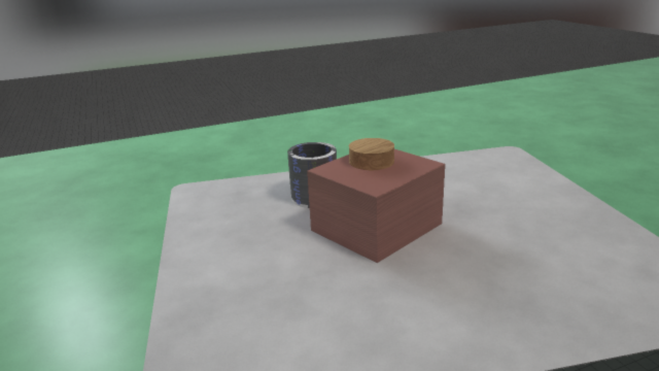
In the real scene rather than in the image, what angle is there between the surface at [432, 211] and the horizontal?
90 deg
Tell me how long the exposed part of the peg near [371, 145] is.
0.6 inches
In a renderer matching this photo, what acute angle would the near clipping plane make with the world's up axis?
24 deg
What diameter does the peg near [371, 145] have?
1.6 inches
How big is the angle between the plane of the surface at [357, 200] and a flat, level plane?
90 deg
